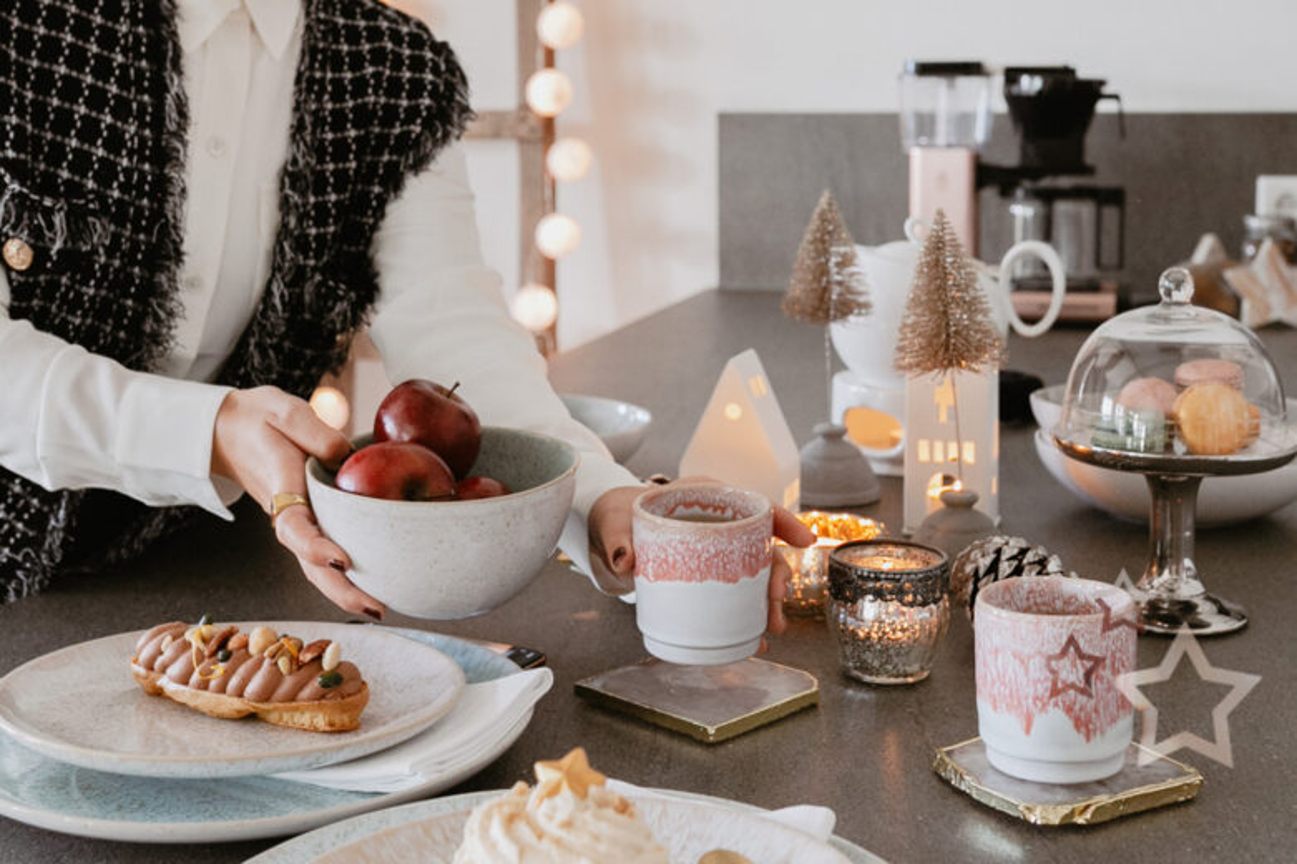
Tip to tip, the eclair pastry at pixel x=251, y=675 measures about 121 mm.
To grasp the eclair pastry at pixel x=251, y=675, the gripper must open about 47 mm.
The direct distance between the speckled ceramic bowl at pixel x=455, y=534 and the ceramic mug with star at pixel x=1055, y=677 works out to 312 mm.
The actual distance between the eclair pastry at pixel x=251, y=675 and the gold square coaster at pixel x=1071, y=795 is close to 416 mm.
